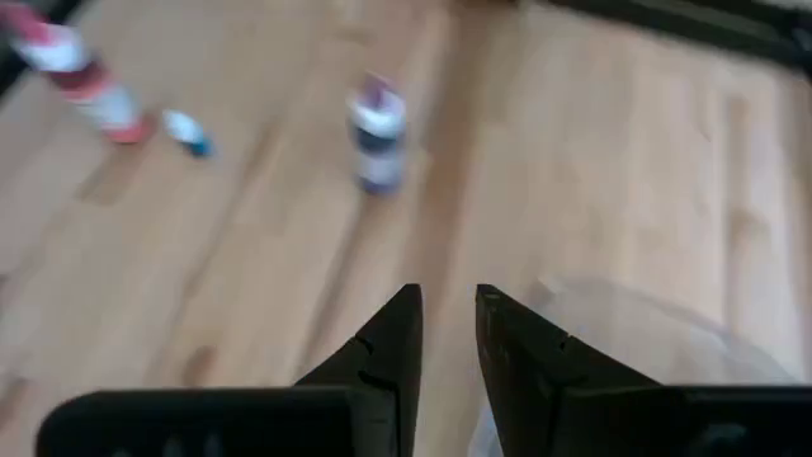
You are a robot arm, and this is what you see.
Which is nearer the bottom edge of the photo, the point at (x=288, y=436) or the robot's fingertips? The point at (x=288, y=436).
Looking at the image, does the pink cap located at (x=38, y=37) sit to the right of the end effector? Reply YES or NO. NO.
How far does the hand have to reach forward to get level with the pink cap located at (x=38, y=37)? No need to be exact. 0.18 metres.
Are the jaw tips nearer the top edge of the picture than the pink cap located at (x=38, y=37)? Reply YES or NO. NO.
